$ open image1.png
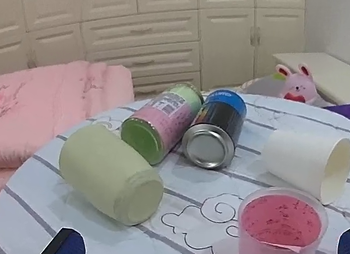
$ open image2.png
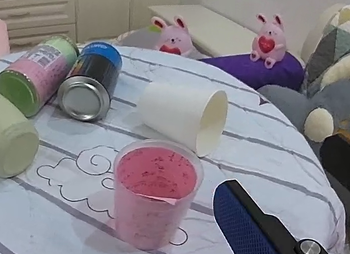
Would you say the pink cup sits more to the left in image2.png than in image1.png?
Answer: yes
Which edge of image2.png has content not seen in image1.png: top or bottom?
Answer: bottom
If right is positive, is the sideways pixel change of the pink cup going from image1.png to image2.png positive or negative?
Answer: negative
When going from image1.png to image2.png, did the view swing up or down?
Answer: down
